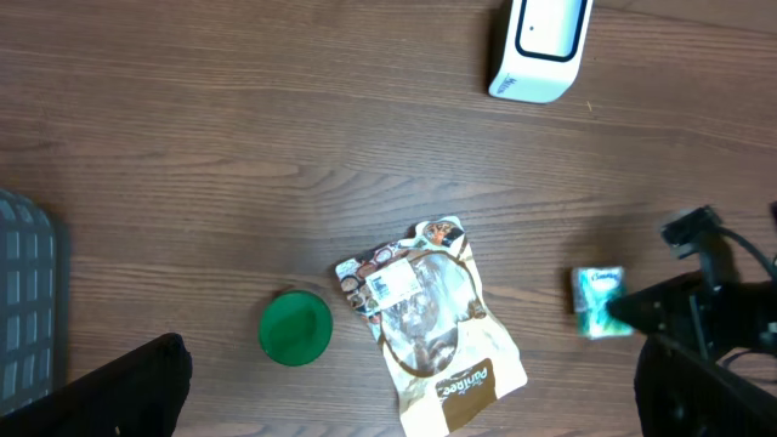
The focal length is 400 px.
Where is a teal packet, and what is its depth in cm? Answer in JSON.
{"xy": [600, 285], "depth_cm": 45.6}
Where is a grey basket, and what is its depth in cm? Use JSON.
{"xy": [33, 236], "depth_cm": 34.5}
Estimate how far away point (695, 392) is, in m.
0.077
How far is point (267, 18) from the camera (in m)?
0.461
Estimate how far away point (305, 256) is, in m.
0.443
